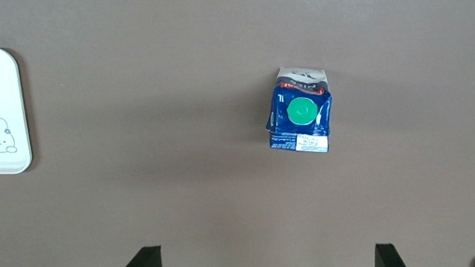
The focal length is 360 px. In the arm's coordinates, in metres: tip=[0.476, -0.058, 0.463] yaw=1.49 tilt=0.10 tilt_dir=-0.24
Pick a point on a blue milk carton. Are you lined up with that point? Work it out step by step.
Blue milk carton: pixel (297, 126)
Where the gripper would land: (284, 121)
Offset right in the picture ~ 0.015 m
Offset up in the picture ~ -0.005 m
Picture right, in the arm's axes = (cos(yaw), sin(yaw)) = (cos(1.49), sin(1.49)) = (0.081, 0.997)
Picture up, in the arm's axes = (-sin(yaw), cos(yaw)) = (-0.997, 0.081)
Move = offset right * picture right + offset up * picture up = 0.015 * (0.081, 0.997) + (-0.005) * (-0.997, 0.081) = (0.006, 0.015) m
Goal = tip + move = (0.476, -0.058) + (0.006, 0.015) = (0.482, -0.043) m
Distance to move = sqrt(0.006**2 + 0.015**2) = 0.016 m
Lined up (within 0.02 m)? 0.016 < 0.02, so yes
